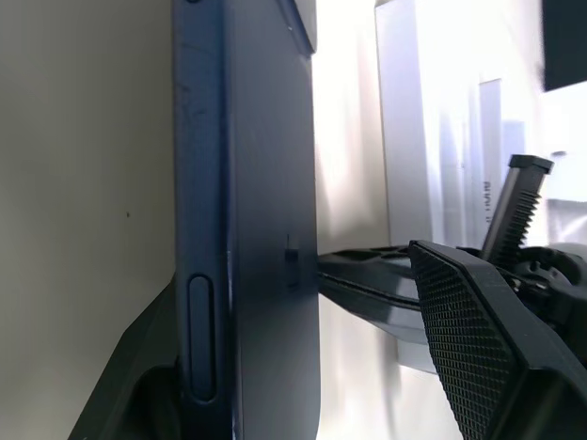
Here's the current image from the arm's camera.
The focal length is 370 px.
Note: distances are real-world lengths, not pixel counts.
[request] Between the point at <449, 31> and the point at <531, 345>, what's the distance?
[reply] Roughly 20.8 centimeters.
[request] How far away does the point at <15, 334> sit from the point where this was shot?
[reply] Roughly 6.7 centimeters.
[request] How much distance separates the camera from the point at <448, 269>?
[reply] Roughly 8.1 centimeters.
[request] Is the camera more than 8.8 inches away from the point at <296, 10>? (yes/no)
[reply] No.
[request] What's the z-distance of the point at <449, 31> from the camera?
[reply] Roughly 21.4 centimeters.
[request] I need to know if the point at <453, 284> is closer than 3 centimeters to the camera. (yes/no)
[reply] No.
